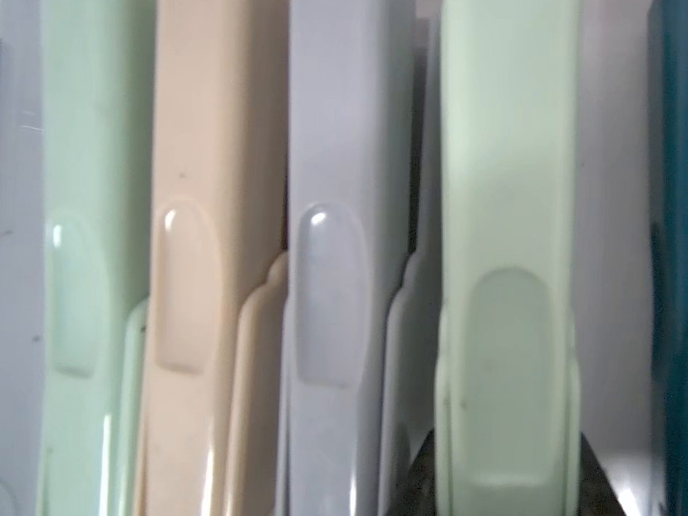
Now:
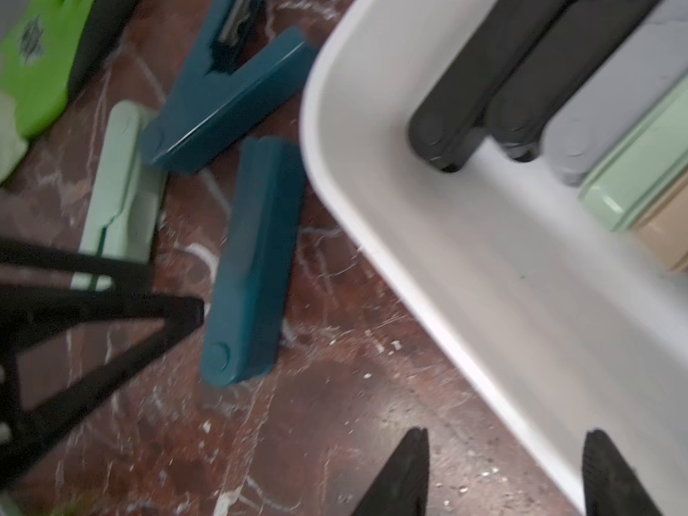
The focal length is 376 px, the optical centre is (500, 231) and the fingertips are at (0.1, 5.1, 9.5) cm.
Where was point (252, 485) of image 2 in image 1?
out of view
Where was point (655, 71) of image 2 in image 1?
[24, 330]
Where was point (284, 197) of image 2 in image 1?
out of view
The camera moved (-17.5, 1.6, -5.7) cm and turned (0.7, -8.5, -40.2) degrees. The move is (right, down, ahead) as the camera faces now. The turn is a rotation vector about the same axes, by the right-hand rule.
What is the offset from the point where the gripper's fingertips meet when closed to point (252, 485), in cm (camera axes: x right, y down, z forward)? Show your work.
In image 1: out of view, so can't triangulate
Depth ~ 23.5 cm
Right of the camera ~ -15.6 cm
Down from the camera ~ 14.9 cm
From the fingertips = (right, down, depth) - fingertips = (-15.6, 14.9, 23.5) - (0.1, 5.1, 9.5) = (-15.7, 9.8, 14.0) cm
If I closed now, would that point be between the fingertips? no
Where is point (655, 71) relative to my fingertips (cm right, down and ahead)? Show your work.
In image 1: (24, 330)
Lens distortion: small
With the camera's turn undone = (24, 330) rotated by (-0.7, 8.5, 40.2) degrees = (183, 55)
Parallax in x = 183 - 655 = -472 px
Pixels from centre = 183 - 500 = -317 px
Depth = (focal length * move right - pixels from centre * move ahead) / parallax = (376 * (-17.5) - (-317) * (-5.7)) / (-472) = (-6580 - 1806.9) / (-472) = -8386.9 / (-472) = 17.8 cm
Right of the camera ~ 7.4 cm
Down from the camera ~ -7.1 cm
From the fingertips = (right, down, depth) - fingertips = (7.4, -7.1, 17.8) - (0.1, 5.1, 9.5) = (7.3, -12.2, 8.3) cm
If I closed now, would that point be between the fingertips? no
